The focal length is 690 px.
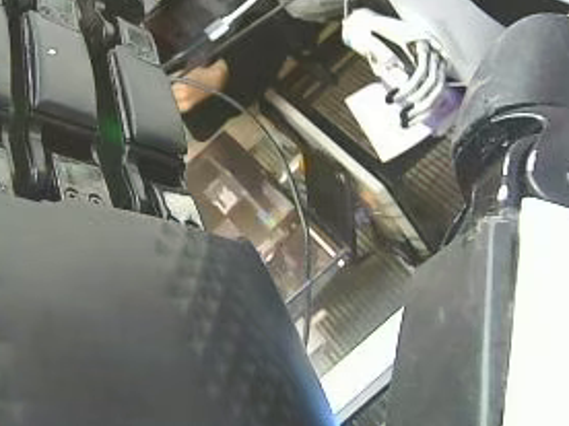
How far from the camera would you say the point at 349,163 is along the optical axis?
6.276 ft

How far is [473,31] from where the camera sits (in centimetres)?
98.4

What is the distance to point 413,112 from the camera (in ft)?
3.675

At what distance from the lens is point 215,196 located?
8.253 ft

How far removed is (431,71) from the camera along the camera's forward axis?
3.560ft

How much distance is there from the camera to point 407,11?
1.065m

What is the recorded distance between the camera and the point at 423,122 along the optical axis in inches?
46.10

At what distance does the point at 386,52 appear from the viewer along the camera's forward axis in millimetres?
1141
